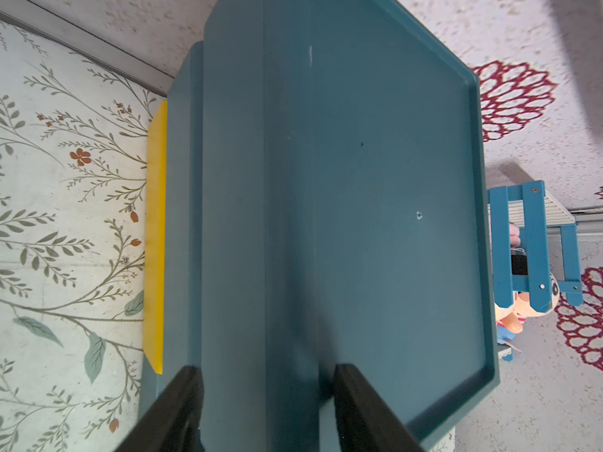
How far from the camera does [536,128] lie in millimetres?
378

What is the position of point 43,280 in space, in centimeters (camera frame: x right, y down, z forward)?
(-20.8, 4.1, 19.5)

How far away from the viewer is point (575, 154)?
42.5cm

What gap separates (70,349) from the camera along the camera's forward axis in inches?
7.97

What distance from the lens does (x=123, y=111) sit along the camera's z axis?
0.241m

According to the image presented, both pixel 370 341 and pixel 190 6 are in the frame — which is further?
pixel 190 6

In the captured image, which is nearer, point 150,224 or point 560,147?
point 150,224

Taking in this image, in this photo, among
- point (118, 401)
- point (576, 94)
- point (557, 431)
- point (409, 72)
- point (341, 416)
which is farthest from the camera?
point (557, 431)

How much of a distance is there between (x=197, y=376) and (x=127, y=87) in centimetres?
26.9

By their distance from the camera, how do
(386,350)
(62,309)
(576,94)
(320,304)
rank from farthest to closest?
(576,94) > (62,309) > (386,350) > (320,304)

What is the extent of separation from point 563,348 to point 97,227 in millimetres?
881

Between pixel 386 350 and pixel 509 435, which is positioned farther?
pixel 509 435

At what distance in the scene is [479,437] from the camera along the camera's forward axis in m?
0.676

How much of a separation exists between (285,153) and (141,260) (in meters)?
0.220

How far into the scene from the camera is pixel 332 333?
102 millimetres

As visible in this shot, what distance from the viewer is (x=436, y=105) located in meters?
0.174

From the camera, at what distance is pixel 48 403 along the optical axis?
0.191 metres

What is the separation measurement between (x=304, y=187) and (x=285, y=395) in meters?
0.060

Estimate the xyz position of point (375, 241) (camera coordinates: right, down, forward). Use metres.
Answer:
(0.033, 0.006, 0.125)

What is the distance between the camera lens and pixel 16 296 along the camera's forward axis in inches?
7.22

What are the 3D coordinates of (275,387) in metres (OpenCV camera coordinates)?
(-0.008, 0.046, 0.080)

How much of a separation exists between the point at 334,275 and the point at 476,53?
28.7 centimetres
